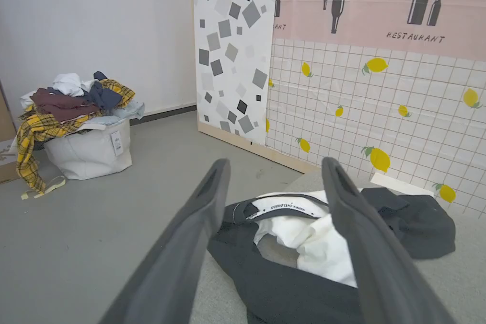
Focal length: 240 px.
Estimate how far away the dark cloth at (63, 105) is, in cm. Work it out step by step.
Actual span ≈ 11.1 cm
Edges: (60, 121), (66, 95)
Span in pixels = sqrt((66 - 60)^2 + (121 - 95)^2) = 27 px
Depth = focal length * actual span / span in pixels = 240 * 11.1 / 27 = 98.7 cm
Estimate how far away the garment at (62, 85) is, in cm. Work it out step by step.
Actual span ≈ 12.0 cm
Edges: (52, 86), (81, 84)
Span in pixels = sqrt((81 - 52)^2 + (86 - 84)^2) = 29 px
Depth = focal length * actual span / span in pixels = 240 * 12.0 / 29 = 99.3 cm
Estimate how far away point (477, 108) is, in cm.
73.9
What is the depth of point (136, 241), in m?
0.82
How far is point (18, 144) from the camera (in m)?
0.93
